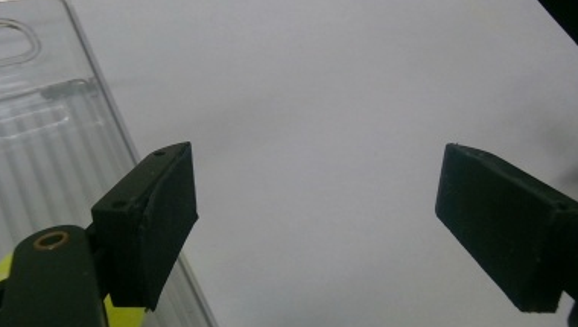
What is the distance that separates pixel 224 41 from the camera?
279 millimetres

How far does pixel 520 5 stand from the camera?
0.445m

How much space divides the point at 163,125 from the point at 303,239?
5.10 inches

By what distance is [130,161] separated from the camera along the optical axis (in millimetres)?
219

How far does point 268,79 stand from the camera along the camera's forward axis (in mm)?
278

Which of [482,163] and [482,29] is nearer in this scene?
[482,163]

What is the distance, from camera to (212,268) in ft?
0.692

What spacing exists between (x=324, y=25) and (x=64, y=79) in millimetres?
228

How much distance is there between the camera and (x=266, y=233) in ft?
0.752

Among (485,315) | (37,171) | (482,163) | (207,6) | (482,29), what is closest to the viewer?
(482,163)

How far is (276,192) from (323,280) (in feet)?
0.228

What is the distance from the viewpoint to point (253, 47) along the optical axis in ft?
0.937

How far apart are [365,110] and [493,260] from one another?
0.754 feet

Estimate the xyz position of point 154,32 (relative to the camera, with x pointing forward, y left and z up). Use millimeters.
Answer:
(262, 109, 106)

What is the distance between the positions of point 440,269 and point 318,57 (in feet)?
0.683

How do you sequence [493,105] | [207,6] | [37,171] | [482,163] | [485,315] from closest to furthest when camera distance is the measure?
[482,163] < [37,171] < [485,315] < [207,6] < [493,105]

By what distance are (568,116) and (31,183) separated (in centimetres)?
52.6

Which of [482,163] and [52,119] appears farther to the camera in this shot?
[52,119]

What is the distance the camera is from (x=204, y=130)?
0.244 metres

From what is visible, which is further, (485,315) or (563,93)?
(563,93)

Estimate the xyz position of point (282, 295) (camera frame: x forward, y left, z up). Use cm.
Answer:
(21.8, 0.5, -8.7)

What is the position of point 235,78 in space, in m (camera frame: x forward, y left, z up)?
(0.269, 0.044, 0.070)

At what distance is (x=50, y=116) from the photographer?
0.215 m
